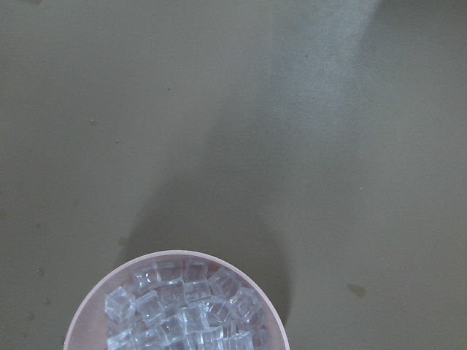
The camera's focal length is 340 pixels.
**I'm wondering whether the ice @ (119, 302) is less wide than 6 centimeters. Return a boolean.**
true

